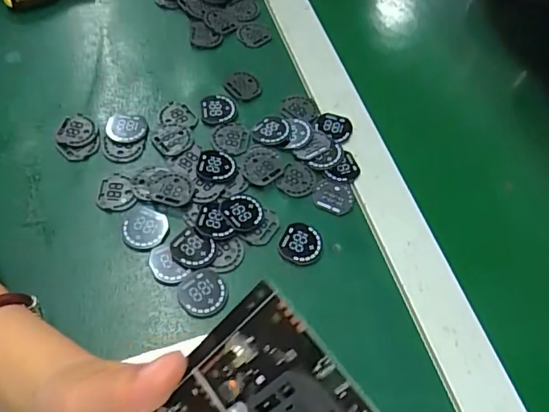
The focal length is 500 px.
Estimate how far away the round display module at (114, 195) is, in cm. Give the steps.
Opposite edges: (96, 200), (137, 200)
Actual size ≈ 3.0 cm
Apparent size = 137 - 96 = 41 px
Distance = focal length * actual size / apparent size = 500 * 3.0 / 41 = 36.6 cm
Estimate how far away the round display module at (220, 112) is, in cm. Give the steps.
Opposite edges: (201, 110), (237, 110)
Actual size ≈ 2.9 cm
Apparent size = 237 - 201 = 36 px
Distance = focal length * actual size / apparent size = 500 * 2.9 / 36 = 40.3 cm
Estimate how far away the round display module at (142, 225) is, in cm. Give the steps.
Opposite edges: (121, 227), (169, 227)
Actual size ≈ 3.3 cm
Apparent size = 169 - 121 = 48 px
Distance = focal length * actual size / apparent size = 500 * 3.3 / 48 = 34.4 cm
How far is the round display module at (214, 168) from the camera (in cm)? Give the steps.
Opposite edges: (196, 166), (237, 166)
Actual size ≈ 3.1 cm
Apparent size = 237 - 196 = 41 px
Distance = focal length * actual size / apparent size = 500 * 3.1 / 41 = 37.8 cm
